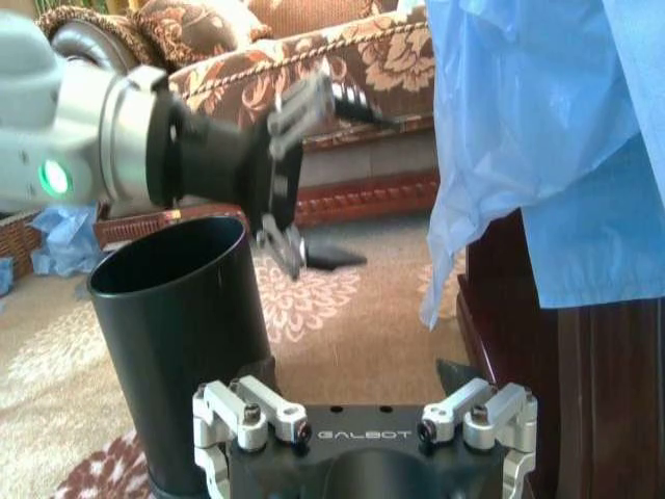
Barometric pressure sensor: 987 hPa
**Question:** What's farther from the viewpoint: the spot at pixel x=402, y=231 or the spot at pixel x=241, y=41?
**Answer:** The spot at pixel x=241, y=41.

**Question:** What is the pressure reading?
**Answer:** 987 hPa

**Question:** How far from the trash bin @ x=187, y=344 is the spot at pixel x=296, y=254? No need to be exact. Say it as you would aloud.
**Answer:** Twenty centimetres.

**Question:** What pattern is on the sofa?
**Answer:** A floral pattern

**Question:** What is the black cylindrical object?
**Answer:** A trash bin

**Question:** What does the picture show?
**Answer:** A robot arm with a gripper reaches over a living room floor, with a black bin, blue plastic and a patterned sofa nearby.

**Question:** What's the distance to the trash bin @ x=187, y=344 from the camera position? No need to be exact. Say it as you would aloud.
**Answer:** Forty-one centimetres.

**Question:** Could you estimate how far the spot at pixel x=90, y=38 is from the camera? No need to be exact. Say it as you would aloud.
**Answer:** Ninety-five centimetres.

